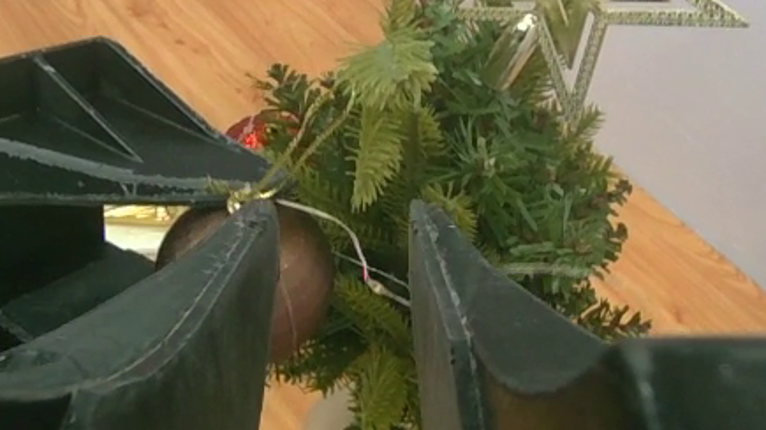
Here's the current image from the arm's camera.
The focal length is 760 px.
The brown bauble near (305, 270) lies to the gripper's left.
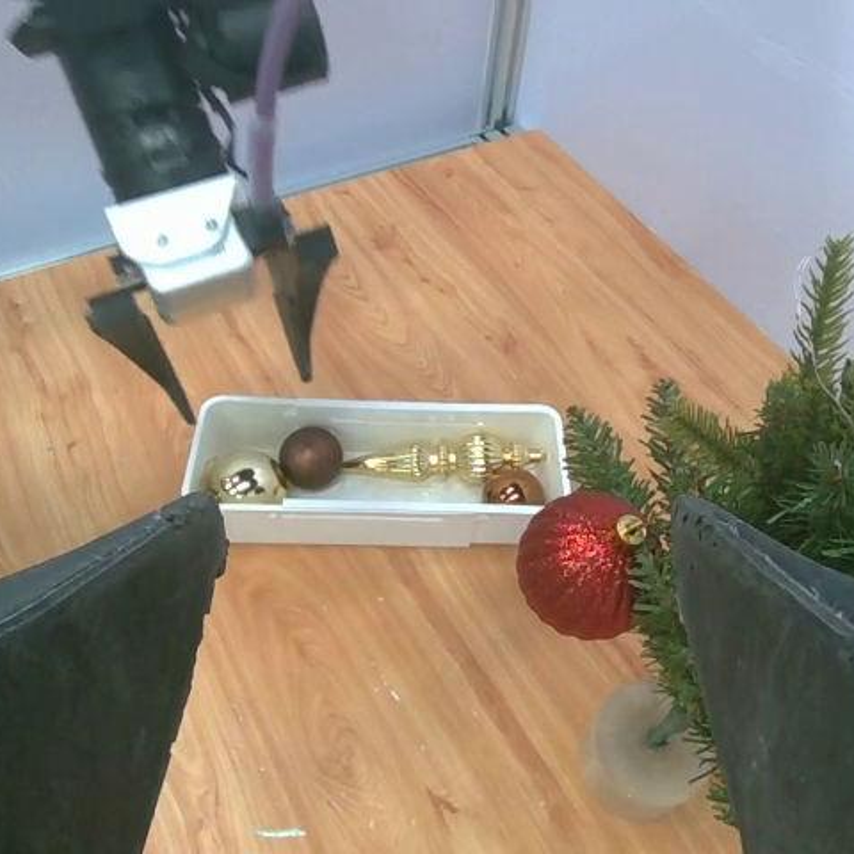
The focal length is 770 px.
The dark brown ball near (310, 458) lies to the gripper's left.
